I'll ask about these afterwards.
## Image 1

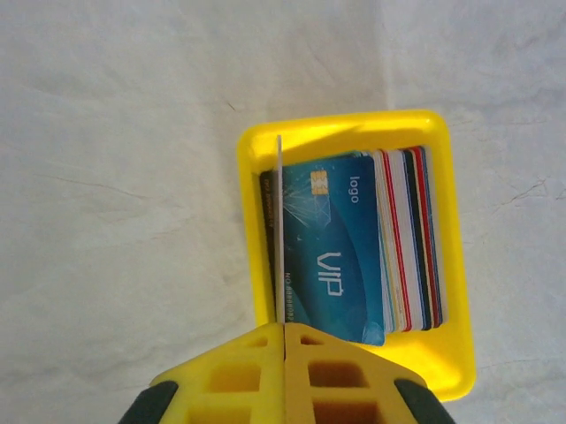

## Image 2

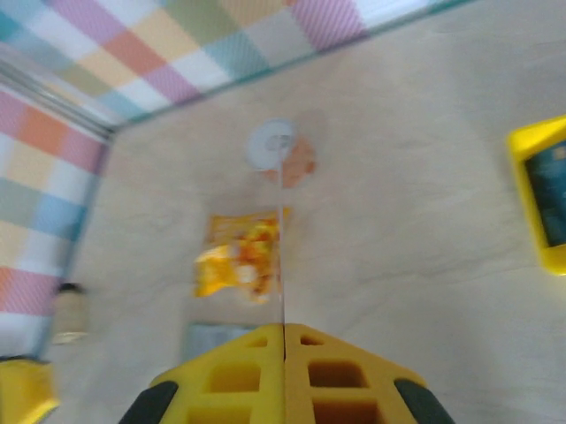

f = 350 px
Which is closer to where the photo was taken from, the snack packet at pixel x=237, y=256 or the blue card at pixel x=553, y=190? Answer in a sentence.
Looking at the snack packet at pixel x=237, y=256 and the blue card at pixel x=553, y=190, what sits nearer the lens is the blue card.

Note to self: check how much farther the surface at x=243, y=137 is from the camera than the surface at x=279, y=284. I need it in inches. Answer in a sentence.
Depth-wise, the surface at x=243, y=137 exceeds the surface at x=279, y=284 by 5.6 in.

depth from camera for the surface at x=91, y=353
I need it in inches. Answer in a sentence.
The surface at x=91, y=353 lies at roughly 23.5 in from the camera.

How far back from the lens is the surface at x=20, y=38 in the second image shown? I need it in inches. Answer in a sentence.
The camera is separated from the surface at x=20, y=38 in the second image shown by 25.3 in.

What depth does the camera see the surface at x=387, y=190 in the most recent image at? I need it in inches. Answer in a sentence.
The camera sees the surface at x=387, y=190 in the most recent image at a depth of 15.7 in.

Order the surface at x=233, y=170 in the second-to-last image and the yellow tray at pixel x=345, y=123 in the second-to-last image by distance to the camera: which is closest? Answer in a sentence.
The surface at x=233, y=170 in the second-to-last image and the yellow tray at pixel x=345, y=123 in the second-to-last image differ in depth, and the closer of them is the yellow tray at pixel x=345, y=123 in the second-to-last image.

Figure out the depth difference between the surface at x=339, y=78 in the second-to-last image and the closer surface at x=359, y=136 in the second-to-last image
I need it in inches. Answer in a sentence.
The surface at x=339, y=78 in the second-to-last image sits deeper in the scene than the surface at x=359, y=136 in the second-to-last image, by 1.4 in.

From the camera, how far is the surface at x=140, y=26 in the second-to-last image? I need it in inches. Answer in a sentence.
The range from the camera to the surface at x=140, y=26 in the second-to-last image is 7.1 in.

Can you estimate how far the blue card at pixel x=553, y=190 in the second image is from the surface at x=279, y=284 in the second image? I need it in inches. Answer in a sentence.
From the surface at x=279, y=284 in the second image to the blue card at pixel x=553, y=190 in the second image it is 11.5 in.

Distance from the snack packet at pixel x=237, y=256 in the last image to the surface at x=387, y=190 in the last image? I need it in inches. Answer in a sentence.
The vector from the surface at x=387, y=190 in the last image to the snack packet at pixel x=237, y=256 in the last image has a length of 7.5 in.

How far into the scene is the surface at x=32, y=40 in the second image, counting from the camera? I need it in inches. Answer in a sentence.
Measured from the camera, the surface at x=32, y=40 in the second image is 25.2 in away.

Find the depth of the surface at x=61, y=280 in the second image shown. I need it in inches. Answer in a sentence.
The surface at x=61, y=280 in the second image shown sits 31.5 in from the camera.

